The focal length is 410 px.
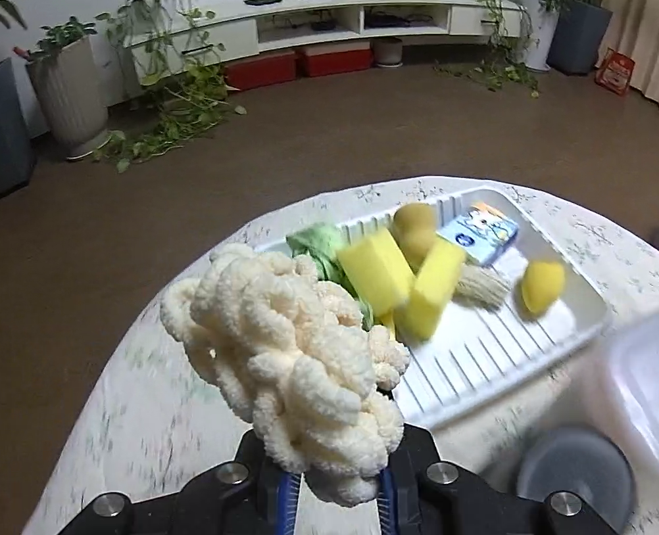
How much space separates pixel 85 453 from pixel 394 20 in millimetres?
2139

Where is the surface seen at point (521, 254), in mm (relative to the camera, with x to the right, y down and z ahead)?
(190, -15, 373)

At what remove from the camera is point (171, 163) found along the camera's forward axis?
1.363 metres

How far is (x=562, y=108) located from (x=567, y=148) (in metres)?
0.468

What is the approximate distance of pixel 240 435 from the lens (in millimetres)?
259

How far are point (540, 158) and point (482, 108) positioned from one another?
40.4cm

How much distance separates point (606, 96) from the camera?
6.450 feet

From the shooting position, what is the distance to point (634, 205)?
1206mm

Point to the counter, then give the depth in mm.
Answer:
(140, 431), 257 mm

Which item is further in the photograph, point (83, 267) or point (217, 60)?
point (217, 60)

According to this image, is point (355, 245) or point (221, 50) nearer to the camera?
point (355, 245)

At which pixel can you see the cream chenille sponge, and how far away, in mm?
[285, 359], 83 mm

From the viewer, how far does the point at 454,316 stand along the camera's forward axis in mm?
324

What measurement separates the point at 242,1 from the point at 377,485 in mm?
1947

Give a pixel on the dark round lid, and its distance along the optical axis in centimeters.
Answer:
[577,474], 13.0 centimeters

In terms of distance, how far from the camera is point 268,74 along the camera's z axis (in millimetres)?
1718

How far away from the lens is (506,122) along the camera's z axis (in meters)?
1.550

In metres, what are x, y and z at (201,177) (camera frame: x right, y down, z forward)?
(-0.427, -0.306, 1.293)

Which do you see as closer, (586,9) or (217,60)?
(217,60)

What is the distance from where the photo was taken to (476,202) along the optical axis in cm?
40.2

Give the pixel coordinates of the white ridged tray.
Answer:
(475, 378)
